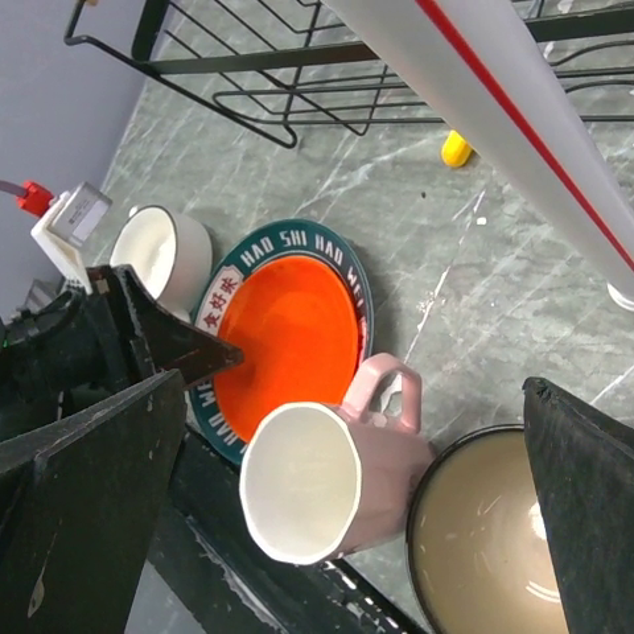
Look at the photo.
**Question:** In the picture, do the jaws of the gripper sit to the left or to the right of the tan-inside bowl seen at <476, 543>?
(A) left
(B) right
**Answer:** A

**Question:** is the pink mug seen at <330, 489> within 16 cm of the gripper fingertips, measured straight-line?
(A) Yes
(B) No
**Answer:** B

